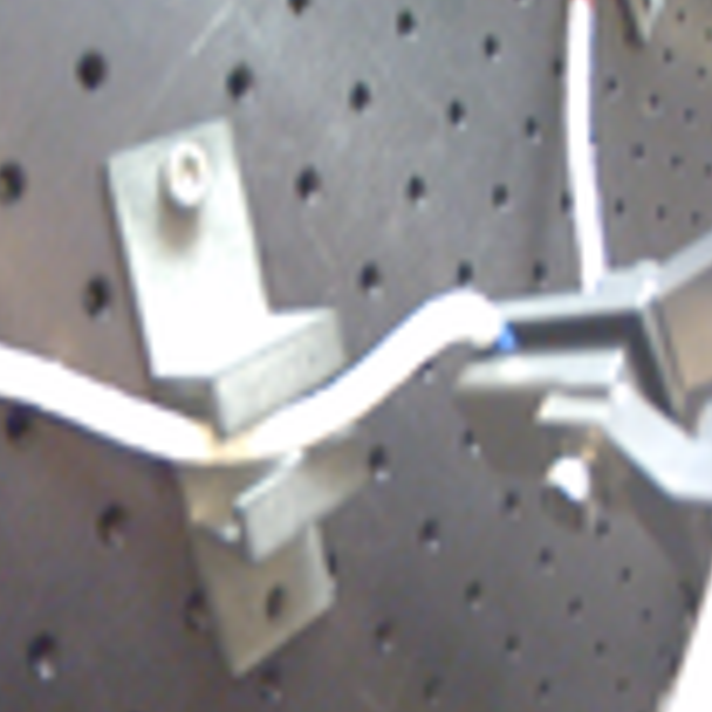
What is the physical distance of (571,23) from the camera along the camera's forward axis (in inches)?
8.88

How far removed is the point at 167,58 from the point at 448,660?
0.143m

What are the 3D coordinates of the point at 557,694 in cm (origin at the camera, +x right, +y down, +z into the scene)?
(7.1, 8.9, 23.4)

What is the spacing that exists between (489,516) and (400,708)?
1.99 inches

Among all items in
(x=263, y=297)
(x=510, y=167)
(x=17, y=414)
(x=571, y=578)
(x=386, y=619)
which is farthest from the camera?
(x=571, y=578)

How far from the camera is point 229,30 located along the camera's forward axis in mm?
156

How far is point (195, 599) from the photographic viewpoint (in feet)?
0.510

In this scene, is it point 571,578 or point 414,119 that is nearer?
point 414,119

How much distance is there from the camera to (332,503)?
139 mm

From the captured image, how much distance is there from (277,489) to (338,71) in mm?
85

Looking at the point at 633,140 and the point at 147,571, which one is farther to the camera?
the point at 633,140

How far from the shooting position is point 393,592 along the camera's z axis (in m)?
0.186

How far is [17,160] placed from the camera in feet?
0.416

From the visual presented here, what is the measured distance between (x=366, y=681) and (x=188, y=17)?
0.427 ft

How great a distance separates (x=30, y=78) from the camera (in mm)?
128

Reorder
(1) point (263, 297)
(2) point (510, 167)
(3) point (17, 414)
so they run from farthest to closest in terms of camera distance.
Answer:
(2) point (510, 167) > (1) point (263, 297) > (3) point (17, 414)

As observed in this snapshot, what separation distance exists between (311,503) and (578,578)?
0.141 m

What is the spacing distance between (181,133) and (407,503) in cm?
9.2

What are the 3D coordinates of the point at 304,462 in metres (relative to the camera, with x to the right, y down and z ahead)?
(-0.010, 0.015, 0.135)

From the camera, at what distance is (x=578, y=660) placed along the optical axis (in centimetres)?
24.2

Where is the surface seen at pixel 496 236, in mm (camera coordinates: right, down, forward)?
(42, -27, 211)

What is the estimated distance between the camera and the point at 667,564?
11.20 inches

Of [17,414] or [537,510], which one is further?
[537,510]
